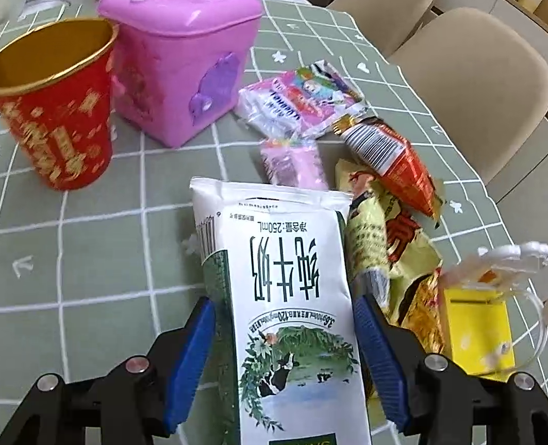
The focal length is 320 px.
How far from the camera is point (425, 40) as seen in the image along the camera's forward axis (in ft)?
2.161

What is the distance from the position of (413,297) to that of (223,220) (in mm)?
98

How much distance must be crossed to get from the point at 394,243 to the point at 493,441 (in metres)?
0.125

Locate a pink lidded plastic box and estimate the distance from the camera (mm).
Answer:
(178, 53), 131 mm

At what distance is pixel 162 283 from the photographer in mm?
145

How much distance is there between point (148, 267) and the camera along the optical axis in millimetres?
148

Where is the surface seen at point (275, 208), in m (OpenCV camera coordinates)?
(0.001, -0.006, 0.140)

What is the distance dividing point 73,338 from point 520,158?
998 millimetres

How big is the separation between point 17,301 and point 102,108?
108mm

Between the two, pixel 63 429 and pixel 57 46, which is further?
pixel 57 46

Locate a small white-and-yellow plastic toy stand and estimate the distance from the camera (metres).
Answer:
(483, 321), 0.140 metres

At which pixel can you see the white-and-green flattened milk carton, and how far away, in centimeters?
(286, 341), 11.2 centimeters

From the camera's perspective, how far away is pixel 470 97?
0.603 metres

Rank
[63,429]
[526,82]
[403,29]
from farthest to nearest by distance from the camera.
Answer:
[403,29], [526,82], [63,429]

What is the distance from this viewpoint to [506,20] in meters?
0.581

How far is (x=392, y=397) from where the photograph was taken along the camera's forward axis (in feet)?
0.241

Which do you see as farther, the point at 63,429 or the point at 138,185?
the point at 138,185

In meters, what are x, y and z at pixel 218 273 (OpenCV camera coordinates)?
(-0.022, 0.020, 0.124)

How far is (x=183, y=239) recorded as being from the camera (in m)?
0.160

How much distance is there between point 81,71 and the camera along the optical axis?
0.337 ft
